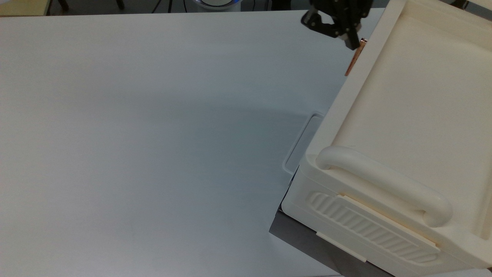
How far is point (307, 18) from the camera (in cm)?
51.3
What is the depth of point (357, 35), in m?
0.547
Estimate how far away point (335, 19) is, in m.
0.527
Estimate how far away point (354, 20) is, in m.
0.527
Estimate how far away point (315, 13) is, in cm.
50.6
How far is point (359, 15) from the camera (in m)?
0.531
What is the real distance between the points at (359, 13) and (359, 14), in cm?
0.2
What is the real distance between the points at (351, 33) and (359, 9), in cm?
3.6
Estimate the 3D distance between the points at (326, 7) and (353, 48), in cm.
9.4
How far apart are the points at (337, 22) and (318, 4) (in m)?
0.064
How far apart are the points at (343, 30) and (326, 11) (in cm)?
4.7
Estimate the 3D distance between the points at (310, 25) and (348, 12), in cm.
6.7
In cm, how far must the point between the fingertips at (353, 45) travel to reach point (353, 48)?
1.3
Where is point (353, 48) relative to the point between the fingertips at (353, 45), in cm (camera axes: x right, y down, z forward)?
-0.3, 0.7, -1.1
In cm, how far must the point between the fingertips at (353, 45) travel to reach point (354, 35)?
2.7
